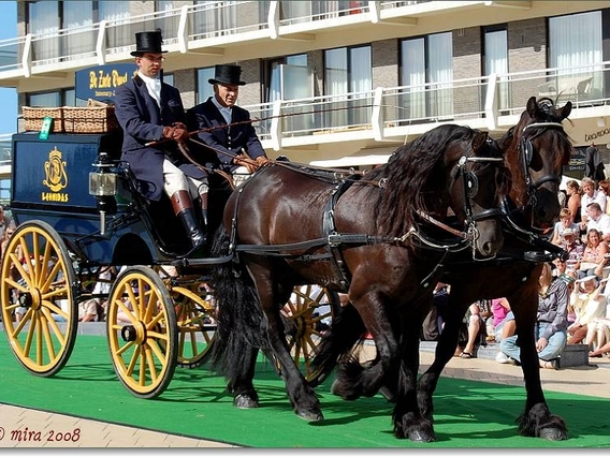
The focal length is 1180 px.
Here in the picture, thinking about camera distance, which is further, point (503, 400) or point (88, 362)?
point (88, 362)

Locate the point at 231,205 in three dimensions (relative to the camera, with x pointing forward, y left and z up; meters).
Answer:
(10.21, 0.63, 0.20)

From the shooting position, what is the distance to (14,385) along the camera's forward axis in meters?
11.1

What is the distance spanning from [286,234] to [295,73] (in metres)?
20.3

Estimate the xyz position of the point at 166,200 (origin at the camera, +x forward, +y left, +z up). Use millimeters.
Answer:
(10751, 1255, 259)

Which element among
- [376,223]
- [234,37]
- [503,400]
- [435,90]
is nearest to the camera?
[376,223]

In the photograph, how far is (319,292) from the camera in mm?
13009

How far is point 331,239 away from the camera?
8.83 metres

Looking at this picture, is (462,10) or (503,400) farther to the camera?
(462,10)

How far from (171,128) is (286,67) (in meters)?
19.1

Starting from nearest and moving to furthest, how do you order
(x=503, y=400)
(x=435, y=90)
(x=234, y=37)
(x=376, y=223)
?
(x=376, y=223) < (x=503, y=400) < (x=435, y=90) < (x=234, y=37)

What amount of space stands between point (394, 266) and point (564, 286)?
5.87 metres

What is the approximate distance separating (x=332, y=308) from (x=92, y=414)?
302 centimetres

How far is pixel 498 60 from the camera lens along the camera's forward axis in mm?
26008

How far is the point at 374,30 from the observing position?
2813 cm

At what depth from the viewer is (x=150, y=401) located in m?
10.1

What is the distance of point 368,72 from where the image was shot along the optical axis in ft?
93.7

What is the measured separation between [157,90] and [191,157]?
691mm

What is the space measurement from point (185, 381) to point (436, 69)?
55.9 ft

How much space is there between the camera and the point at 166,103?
1106 centimetres

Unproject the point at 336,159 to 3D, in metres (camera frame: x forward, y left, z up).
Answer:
(27.77, -0.74, 1.63)

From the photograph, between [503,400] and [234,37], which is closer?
[503,400]

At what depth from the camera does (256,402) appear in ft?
32.5
